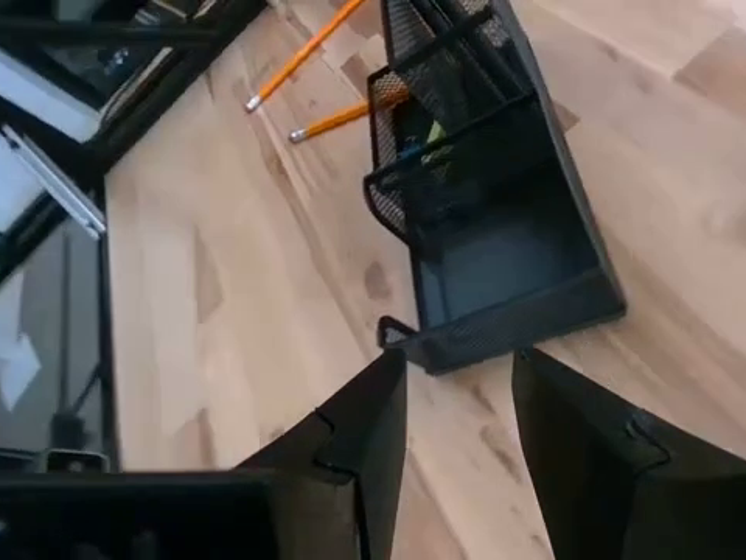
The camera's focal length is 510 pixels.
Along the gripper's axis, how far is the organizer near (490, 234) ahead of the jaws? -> About 18 centimeters
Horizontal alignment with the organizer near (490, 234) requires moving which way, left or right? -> Right
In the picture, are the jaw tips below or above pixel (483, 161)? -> Below
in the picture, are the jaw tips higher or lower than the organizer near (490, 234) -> Lower
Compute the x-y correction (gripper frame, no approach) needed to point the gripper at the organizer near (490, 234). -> Right by 3 centimeters, down by 2 centimeters
